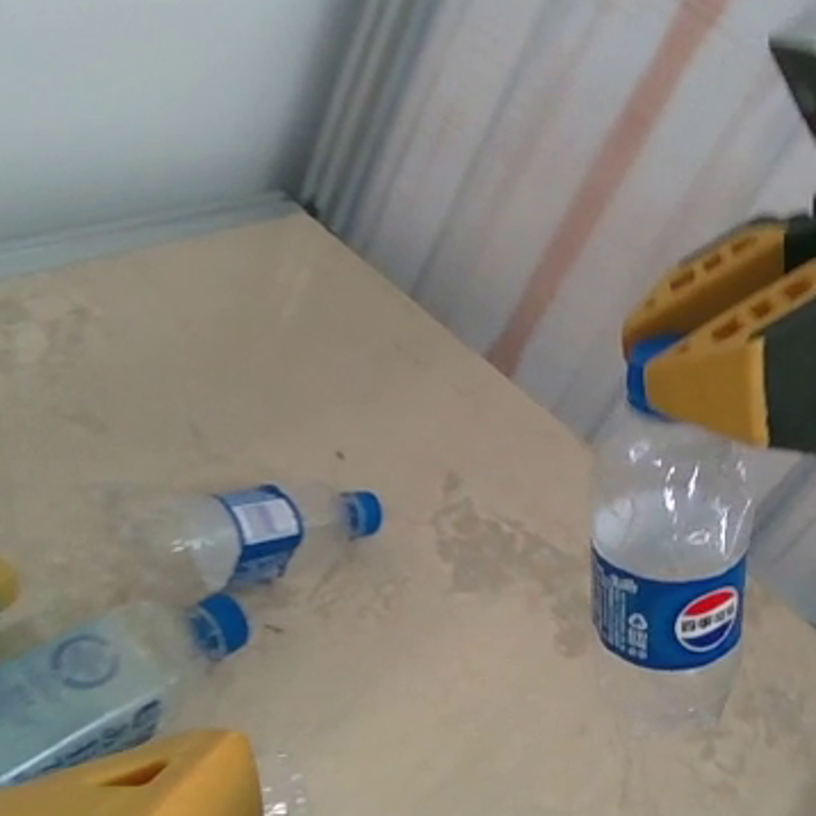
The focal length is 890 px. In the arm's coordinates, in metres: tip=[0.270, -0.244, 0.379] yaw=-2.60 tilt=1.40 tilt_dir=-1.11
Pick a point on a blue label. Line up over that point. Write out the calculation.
Blue label: pixel (673, 577)
Spot straight below the gripper: below the image
Offset right in the image ≈ 0.098 m
Offset up in the image ≈ 0.157 m
Image right, in the arm's axes = (cos(yaw), sin(yaw)) = (cos(-2.60), sin(-2.60)) = (-0.857, -0.516)
Image up, in the arm's axes = (-sin(yaw), cos(yaw)) = (0.516, -0.857)
Move = offset right · image right + offset up · image up = 0.098 · (-0.857, -0.516) + 0.157 · (0.516, -0.857) = (-0.003, -0.185) m
New position = tip + move = (0.270, -0.244) + (-0.003, -0.185) = (0.267, -0.429) m
Distance to move = √((-0.003)² + (-0.185)²) = 0.185 m
Lined up to begin with (within 0.02 m)? 0.185 ≥ 0.02, so no
